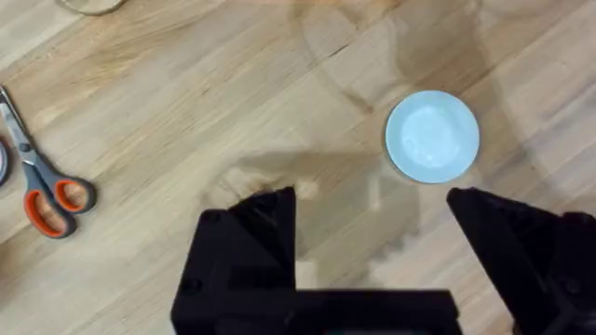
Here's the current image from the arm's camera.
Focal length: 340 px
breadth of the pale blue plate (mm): 113
